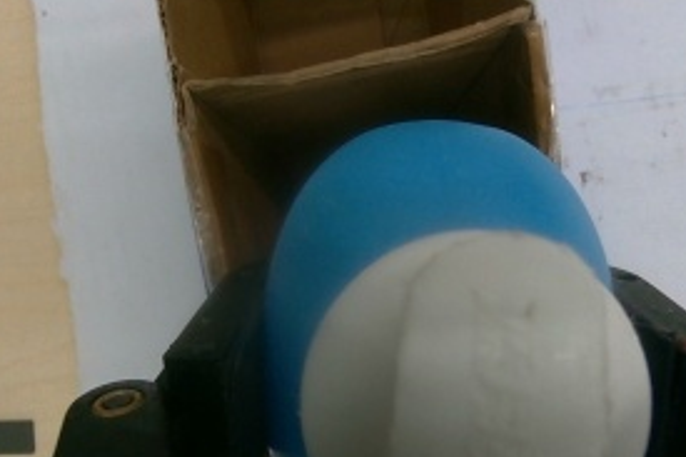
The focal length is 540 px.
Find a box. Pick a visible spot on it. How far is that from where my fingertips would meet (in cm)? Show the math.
Where the fingertips would meet: at (420, 298), depth ≈ 11.4 cm
Box: at (280, 78), depth ≈ 14.4 cm
Forward = object depth - fingertip depth = 14.4 - 11.4 = 3.0 cm
Right of the fingertips ≈ -3.5 cm
Down from the fingertips ≈ -5.7 cm
Distance = √(forward² + right² + down²) = √(3.0² + (-3.5)² + (-5.7)²) = 7.3 cm
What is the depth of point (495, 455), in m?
0.06
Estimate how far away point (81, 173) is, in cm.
31.7
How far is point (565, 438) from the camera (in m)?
0.06
